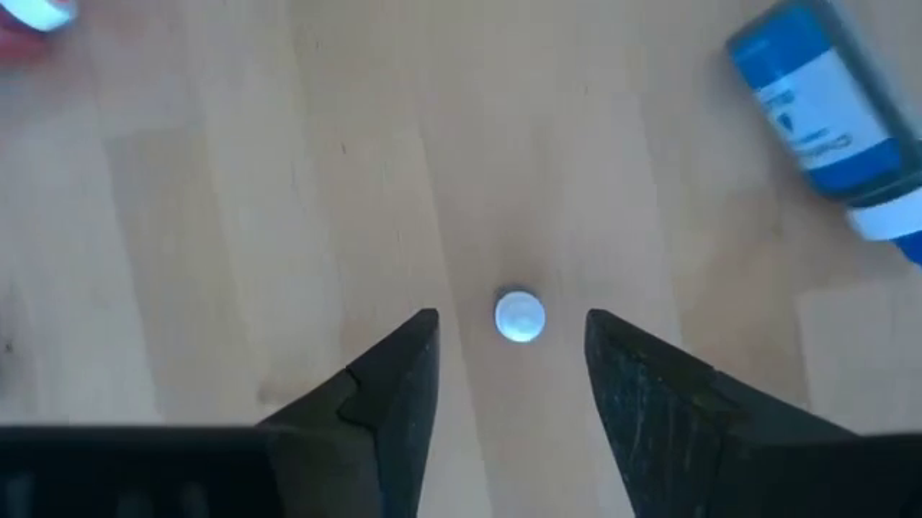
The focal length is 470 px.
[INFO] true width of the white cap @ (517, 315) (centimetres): 2
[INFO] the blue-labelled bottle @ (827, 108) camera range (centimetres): 16
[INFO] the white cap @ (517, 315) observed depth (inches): 7
